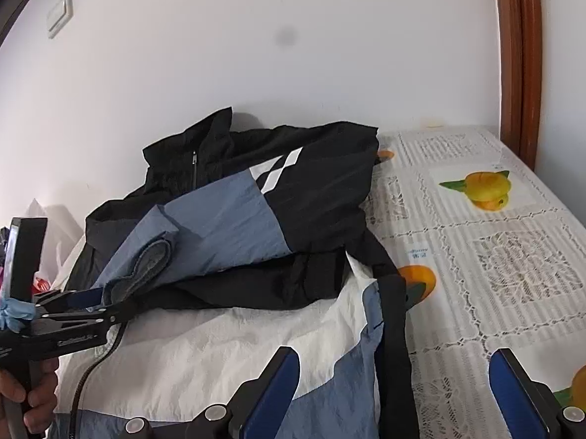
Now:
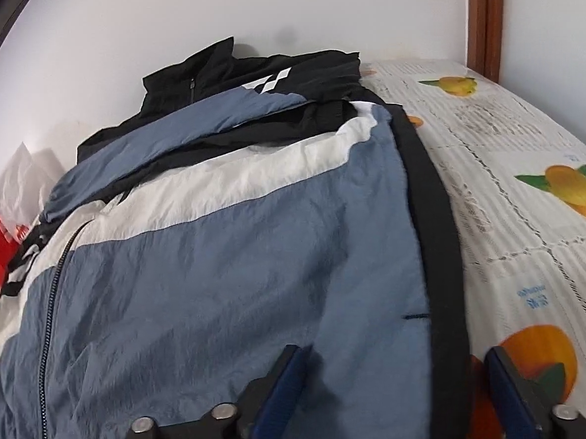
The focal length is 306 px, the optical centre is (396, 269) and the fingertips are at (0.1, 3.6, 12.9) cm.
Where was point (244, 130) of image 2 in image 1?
[228, 285]
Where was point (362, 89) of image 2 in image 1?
[361, 234]
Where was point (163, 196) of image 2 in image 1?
[152, 379]
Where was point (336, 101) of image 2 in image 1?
[329, 252]
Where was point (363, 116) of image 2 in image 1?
[357, 290]
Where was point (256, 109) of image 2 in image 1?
[241, 252]
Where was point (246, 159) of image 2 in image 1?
[228, 347]
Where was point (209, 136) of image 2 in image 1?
[195, 279]
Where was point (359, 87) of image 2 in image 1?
[358, 227]
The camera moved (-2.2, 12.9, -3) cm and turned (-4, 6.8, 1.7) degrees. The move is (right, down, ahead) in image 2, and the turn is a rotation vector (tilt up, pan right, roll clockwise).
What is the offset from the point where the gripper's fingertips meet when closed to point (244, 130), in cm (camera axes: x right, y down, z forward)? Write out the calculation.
In image 1: (228, 285)
Lens distortion: too large to triangulate
Depth by eye ≈ 23.3 cm
Right of the camera ≈ -13.8 cm
Down from the camera ≈ -12.6 cm
From the fingertips = (right, down, depth) − fingertips = (-13.8, -12.6, 23.3) − (0.1, 3.6, 12.9) = (-13.9, -16.2, 10.4) cm
If I closed now, would that point be between the fingertips? no
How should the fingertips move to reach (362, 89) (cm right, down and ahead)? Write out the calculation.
In image 1: (361, 234)
Lens distortion: too large to triangulate
Depth by eye ≈ 25.9 cm
Right of the camera ≈ -3.3 cm
Down from the camera ≈ -17.5 cm
From the fingertips = (right, down, depth) − fingertips = (-3.3, -17.5, 25.9) − (0.1, 3.6, 12.9) = (-3.4, -21.1, 13.0) cm
If I closed now, would that point be between the fingertips? no
